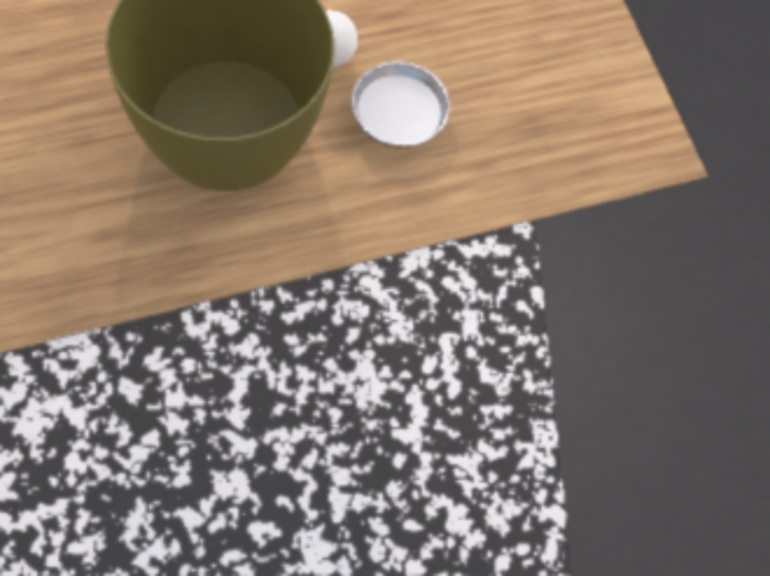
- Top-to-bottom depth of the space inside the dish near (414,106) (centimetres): 1.0
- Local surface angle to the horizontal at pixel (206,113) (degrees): 0
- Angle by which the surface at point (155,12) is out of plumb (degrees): 8
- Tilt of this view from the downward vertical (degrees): 24
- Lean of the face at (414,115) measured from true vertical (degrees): 90
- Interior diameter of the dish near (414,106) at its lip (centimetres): 6.7
